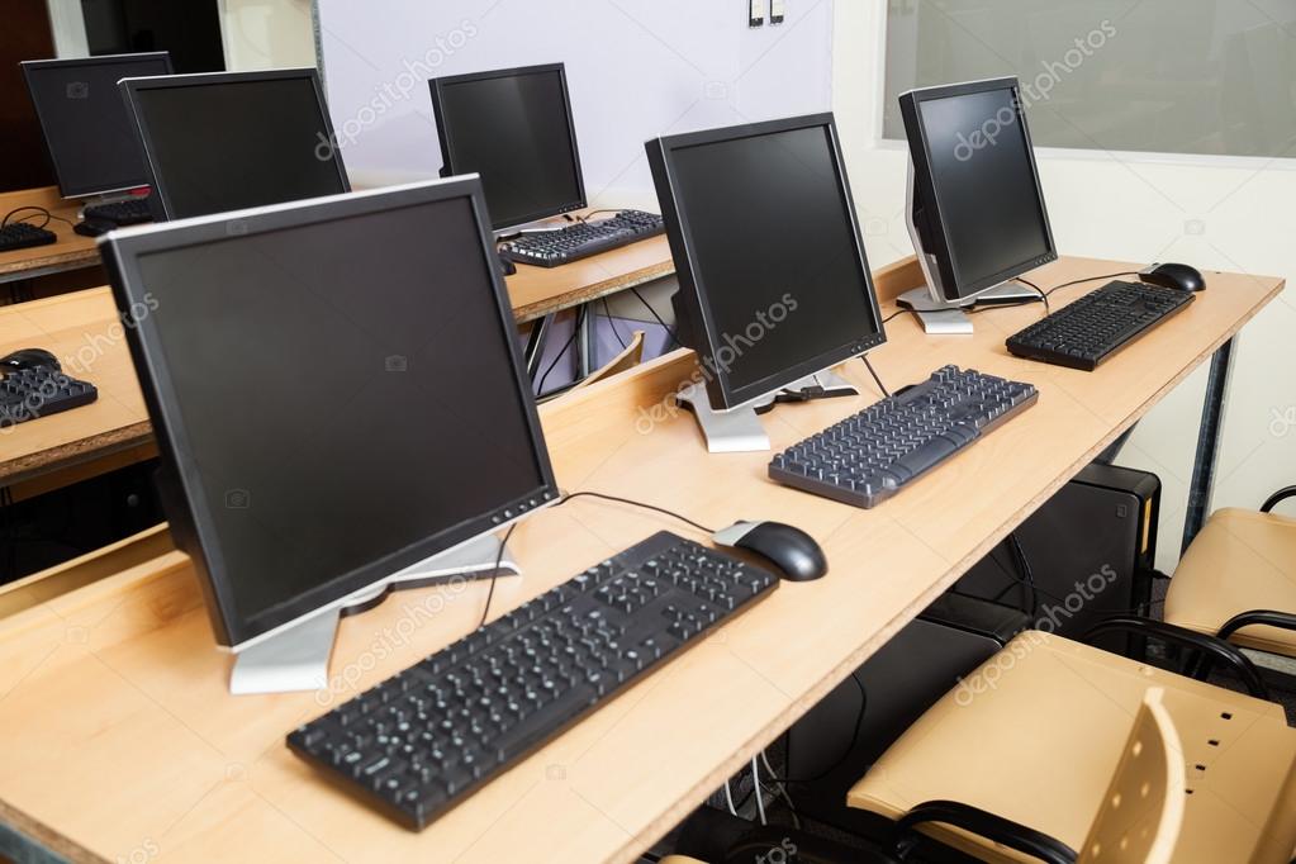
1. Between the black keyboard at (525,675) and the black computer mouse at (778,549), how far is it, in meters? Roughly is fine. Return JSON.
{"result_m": 0.3}
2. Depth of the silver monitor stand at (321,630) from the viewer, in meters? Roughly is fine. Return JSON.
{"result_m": 1.4}
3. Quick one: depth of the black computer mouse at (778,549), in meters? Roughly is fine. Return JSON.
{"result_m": 1.5}
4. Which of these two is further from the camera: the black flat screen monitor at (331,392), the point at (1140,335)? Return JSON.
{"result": "point at (1140,335)"}
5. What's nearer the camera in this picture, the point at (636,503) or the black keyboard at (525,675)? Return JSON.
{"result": "black keyboard at (525,675)"}
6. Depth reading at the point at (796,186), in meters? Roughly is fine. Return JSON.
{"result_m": 1.9}
